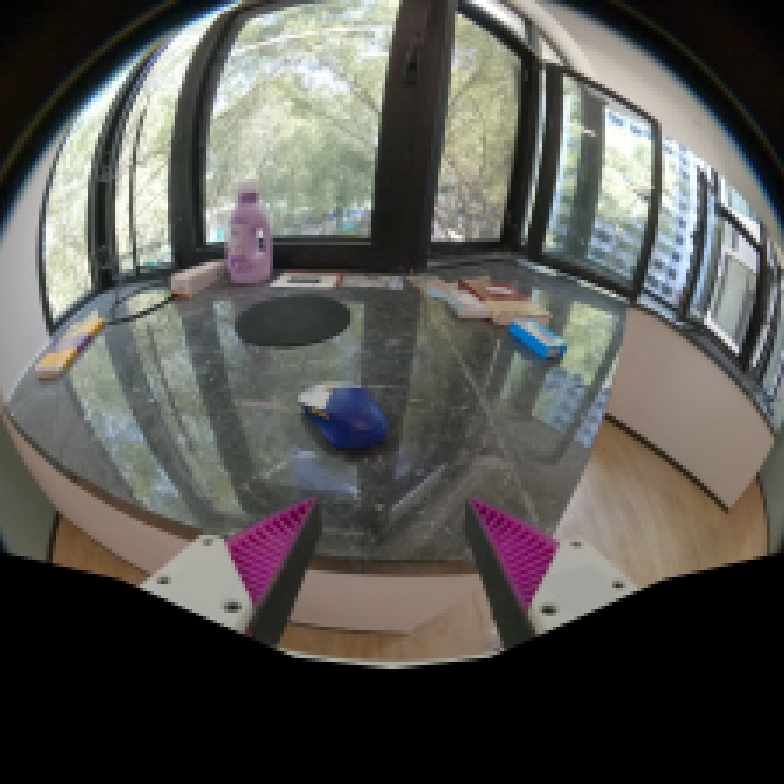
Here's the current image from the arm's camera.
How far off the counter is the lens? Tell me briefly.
It's 24.4 cm up.
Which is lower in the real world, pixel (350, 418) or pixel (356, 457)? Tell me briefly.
Pixel (356, 457) is lower.
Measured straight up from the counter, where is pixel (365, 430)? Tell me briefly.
It's 2.3 cm up.
